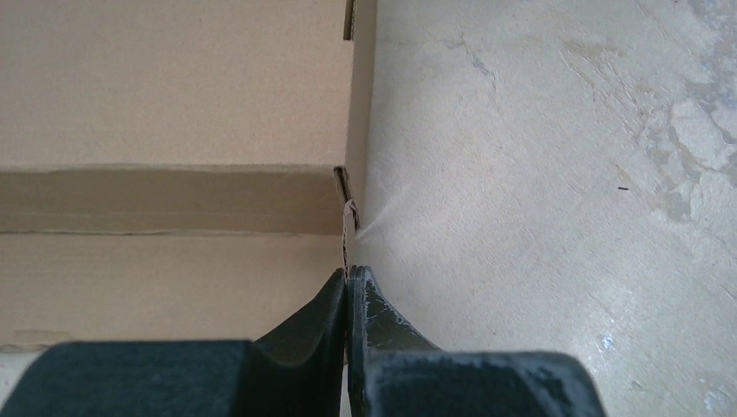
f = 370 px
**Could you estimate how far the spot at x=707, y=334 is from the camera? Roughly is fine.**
16 cm

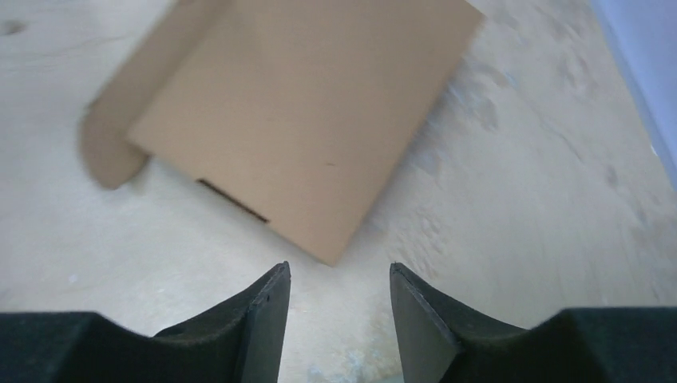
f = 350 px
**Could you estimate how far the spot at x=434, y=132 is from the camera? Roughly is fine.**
36 cm

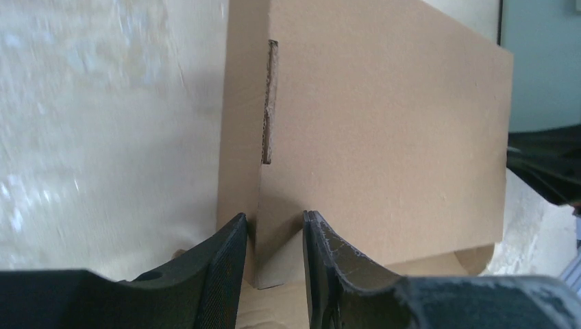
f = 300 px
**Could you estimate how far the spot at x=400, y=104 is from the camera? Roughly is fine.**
20 cm

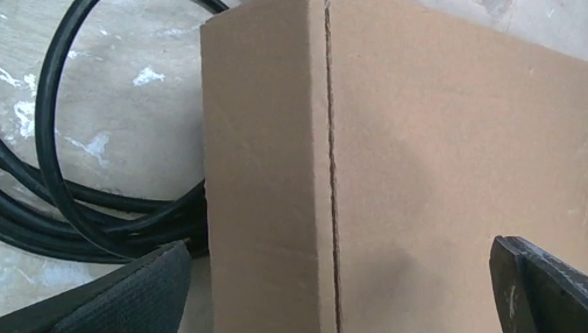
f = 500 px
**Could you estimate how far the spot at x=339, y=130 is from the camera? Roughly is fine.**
14 cm

